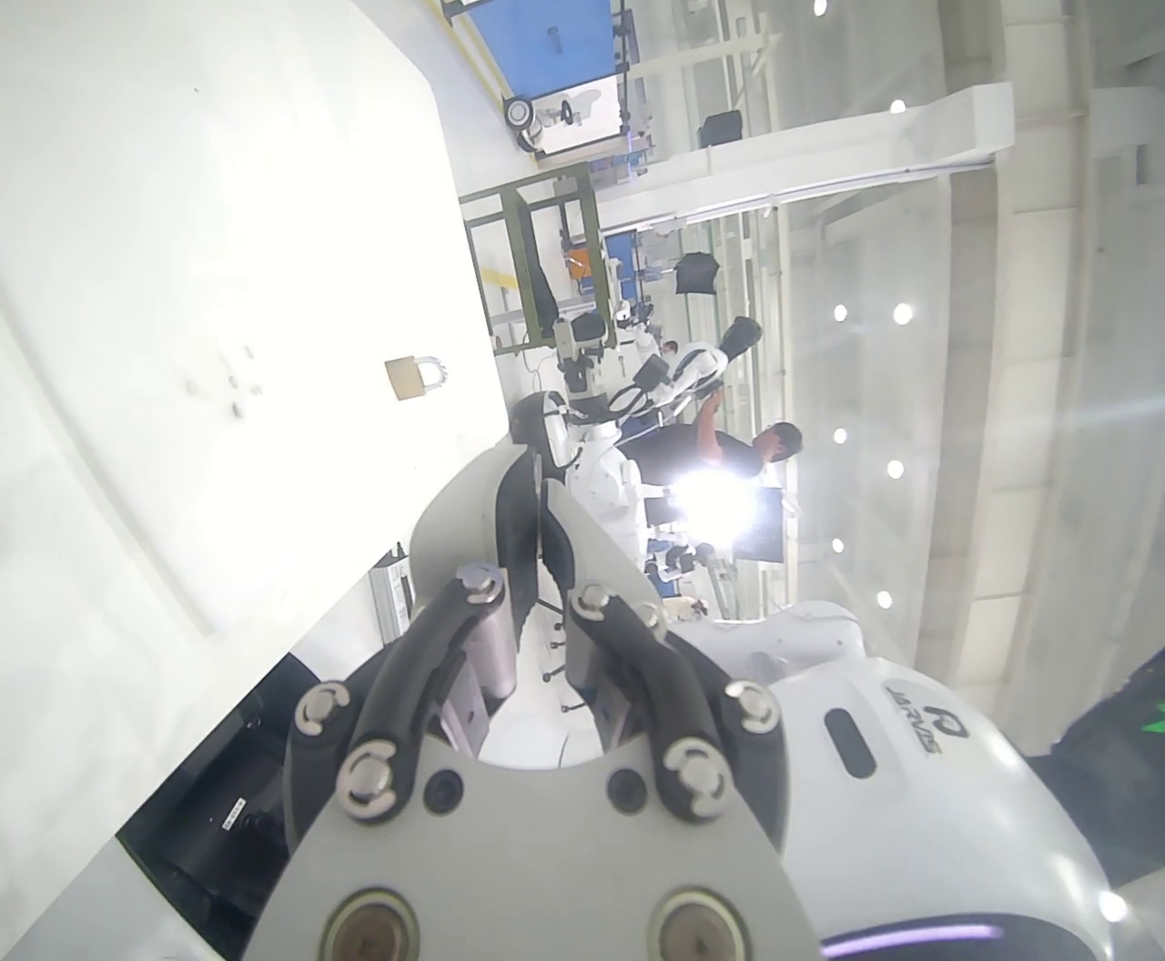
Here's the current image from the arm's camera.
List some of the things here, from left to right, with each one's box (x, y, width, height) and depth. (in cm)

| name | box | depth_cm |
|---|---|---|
| brass padlock | [385, 356, 63, 44] | 47.2 |
| blue board | [469, 0, 146, 98] | 317.2 |

